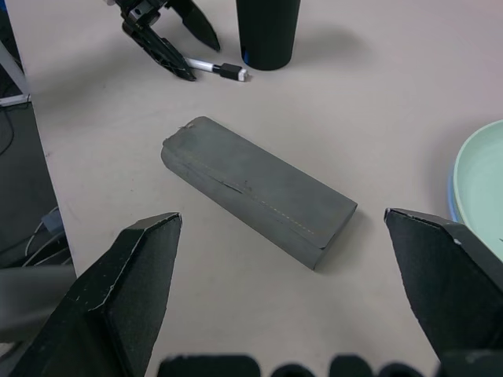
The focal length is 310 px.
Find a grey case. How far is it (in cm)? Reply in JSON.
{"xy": [297, 212], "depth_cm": 21.5}
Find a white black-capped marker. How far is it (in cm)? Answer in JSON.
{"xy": [229, 71], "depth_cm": 33.2}
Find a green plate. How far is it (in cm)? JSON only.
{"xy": [477, 180], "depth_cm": 25.0}
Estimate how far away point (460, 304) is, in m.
0.068
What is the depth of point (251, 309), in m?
0.203
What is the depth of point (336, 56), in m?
0.364
